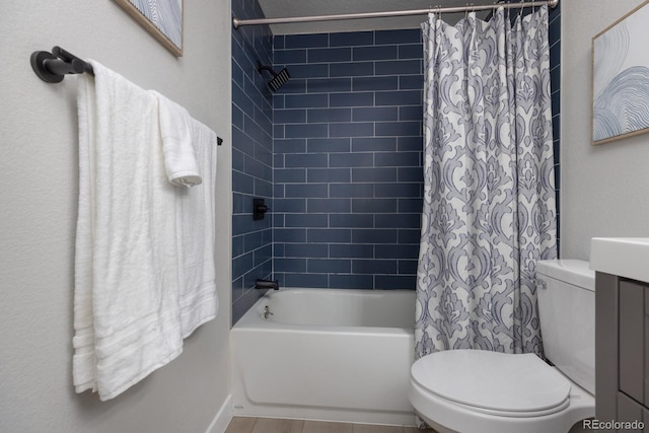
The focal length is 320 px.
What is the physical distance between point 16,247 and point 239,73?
57.3 inches

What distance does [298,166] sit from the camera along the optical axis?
2.46m

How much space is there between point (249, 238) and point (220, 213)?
457 mm

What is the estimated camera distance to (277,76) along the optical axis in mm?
2182

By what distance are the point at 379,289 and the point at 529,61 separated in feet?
5.44

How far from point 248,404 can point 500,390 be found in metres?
1.25

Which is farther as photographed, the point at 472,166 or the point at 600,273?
the point at 472,166

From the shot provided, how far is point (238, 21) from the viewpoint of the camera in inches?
66.9

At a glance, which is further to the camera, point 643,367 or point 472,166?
point 472,166

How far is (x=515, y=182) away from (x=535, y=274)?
44cm

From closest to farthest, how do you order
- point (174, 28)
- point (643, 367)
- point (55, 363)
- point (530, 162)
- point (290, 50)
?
1. point (643, 367)
2. point (55, 363)
3. point (174, 28)
4. point (530, 162)
5. point (290, 50)

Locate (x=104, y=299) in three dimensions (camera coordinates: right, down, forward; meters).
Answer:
(-0.48, 0.18, 0.70)

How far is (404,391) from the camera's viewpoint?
161 cm

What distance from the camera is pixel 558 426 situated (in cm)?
102

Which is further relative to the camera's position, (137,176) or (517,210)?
(517,210)

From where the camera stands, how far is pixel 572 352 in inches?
48.8

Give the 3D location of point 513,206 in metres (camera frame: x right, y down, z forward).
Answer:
(0.89, -0.05, 1.52)

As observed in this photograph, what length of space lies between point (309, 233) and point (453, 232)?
1.19m

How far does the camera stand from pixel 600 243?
525 millimetres

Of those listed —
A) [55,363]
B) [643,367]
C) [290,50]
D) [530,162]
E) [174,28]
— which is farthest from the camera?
[290,50]

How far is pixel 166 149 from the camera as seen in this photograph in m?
0.88

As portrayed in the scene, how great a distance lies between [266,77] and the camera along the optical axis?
2.29 m

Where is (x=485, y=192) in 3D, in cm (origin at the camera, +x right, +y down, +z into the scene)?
(75, -11, 151)
